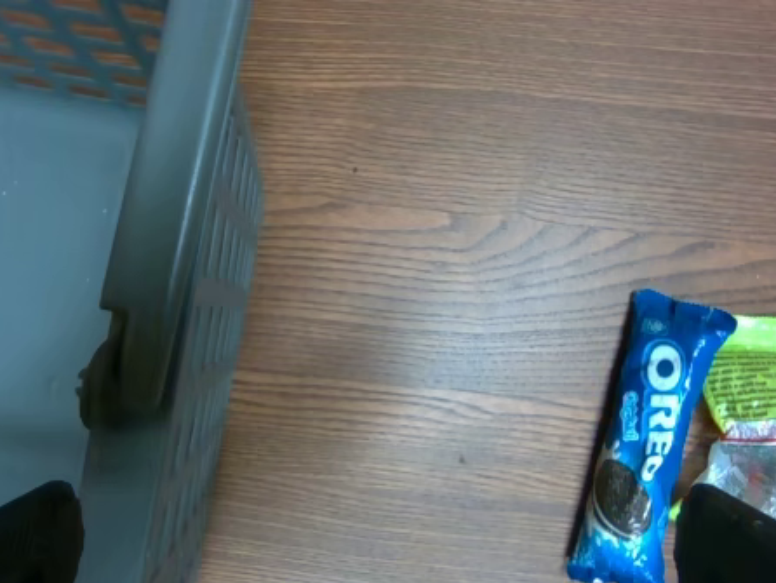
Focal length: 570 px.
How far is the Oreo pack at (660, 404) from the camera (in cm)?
37.1
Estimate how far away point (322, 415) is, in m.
0.39
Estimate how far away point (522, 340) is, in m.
0.39
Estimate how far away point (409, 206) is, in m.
0.39
